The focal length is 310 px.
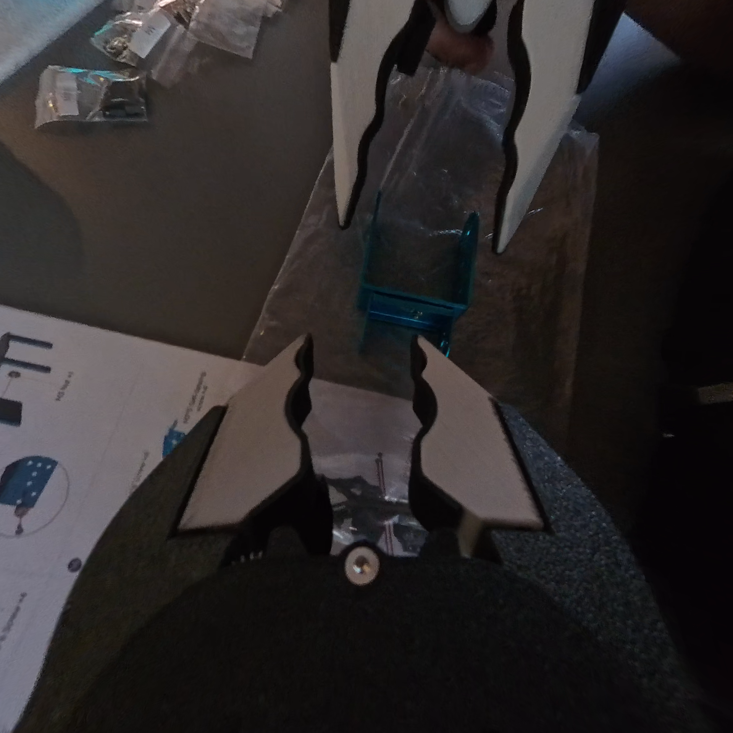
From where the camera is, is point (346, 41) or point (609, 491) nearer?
point (346, 41)

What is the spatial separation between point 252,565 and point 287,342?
0.124 m

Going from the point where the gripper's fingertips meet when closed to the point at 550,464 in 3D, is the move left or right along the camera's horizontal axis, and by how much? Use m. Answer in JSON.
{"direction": "right", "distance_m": 0.044}

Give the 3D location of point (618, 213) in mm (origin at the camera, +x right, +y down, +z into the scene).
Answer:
(170, -103, 207)

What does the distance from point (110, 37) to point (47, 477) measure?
10.51 inches

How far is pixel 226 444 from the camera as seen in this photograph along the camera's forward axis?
7.9cm

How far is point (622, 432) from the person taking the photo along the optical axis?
0.559 feet

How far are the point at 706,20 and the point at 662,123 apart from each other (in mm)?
67

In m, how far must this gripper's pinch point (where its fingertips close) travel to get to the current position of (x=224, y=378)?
0.075

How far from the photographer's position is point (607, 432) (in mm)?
169

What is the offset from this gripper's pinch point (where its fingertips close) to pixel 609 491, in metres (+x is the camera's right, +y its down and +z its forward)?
(0.128, 0.080, 0.009)

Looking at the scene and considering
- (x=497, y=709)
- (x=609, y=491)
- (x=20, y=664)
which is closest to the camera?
(x=497, y=709)

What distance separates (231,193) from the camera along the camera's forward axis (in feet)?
0.598

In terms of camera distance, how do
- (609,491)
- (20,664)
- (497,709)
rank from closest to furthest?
(497,709) → (20,664) → (609,491)

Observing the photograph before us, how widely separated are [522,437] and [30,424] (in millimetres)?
206

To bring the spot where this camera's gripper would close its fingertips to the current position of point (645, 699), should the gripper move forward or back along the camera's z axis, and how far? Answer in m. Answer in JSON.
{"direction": "back", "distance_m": 0.114}

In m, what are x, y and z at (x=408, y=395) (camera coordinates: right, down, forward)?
(0.022, 0.015, 0.164)

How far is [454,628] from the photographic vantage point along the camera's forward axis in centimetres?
4.5

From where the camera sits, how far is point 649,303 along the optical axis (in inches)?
7.59

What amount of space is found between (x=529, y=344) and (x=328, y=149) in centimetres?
17.4

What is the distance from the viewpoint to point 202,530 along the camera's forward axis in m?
0.061

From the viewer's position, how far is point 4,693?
0.383 ft

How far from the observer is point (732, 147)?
23.3 cm

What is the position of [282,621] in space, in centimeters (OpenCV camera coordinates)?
(-1.2, 3.8, 4.5)

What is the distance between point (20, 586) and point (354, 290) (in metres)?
0.196

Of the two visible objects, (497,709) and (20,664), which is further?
(20,664)

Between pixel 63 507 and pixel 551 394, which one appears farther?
pixel 551 394
